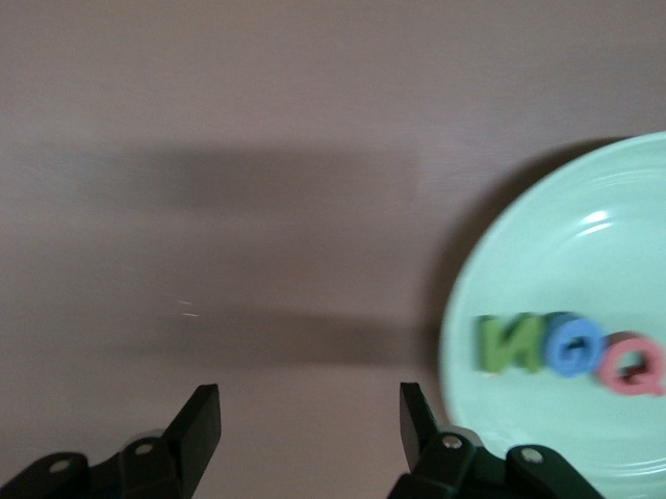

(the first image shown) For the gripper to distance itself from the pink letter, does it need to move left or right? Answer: Left
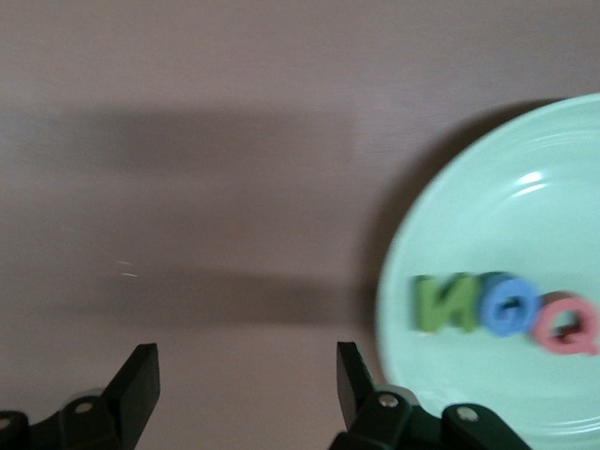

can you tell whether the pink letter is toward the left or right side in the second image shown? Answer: Right
